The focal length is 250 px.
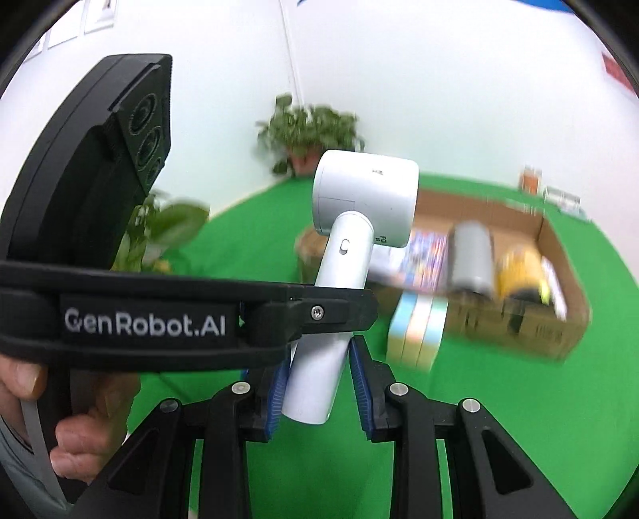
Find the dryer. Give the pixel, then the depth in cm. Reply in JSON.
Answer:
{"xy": [360, 208], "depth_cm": 14.2}

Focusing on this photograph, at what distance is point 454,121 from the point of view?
30.14 inches

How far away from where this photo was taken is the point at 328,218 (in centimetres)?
15.2

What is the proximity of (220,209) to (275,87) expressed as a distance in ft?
2.214

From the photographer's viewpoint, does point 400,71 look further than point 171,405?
Yes

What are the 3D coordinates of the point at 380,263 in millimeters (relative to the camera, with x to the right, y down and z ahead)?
(90, -20, 372)

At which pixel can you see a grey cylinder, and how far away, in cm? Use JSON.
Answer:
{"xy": [471, 256], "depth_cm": 30.4}

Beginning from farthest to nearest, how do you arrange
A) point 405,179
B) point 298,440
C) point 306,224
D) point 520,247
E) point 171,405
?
point 306,224
point 520,247
point 298,440
point 405,179
point 171,405

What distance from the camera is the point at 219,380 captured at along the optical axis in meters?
0.299

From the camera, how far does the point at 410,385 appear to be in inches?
10.34

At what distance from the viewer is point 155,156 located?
6.1cm

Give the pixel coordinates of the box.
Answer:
(551, 256)

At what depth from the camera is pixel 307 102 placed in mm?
1048

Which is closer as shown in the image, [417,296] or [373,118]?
[417,296]

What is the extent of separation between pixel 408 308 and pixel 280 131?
39.34 inches

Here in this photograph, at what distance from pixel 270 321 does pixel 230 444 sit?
1.48 inches

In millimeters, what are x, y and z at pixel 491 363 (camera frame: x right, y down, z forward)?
(223, 115, 256)

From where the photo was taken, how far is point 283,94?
97.9 centimetres

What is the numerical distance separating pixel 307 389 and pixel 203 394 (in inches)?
9.84

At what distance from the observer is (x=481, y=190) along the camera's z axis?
751mm
